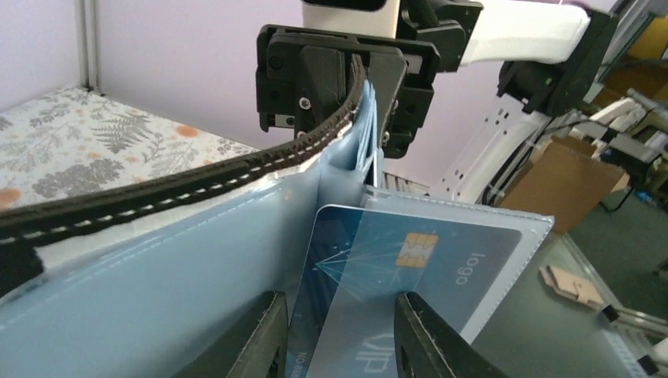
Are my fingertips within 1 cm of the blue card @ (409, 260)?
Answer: No
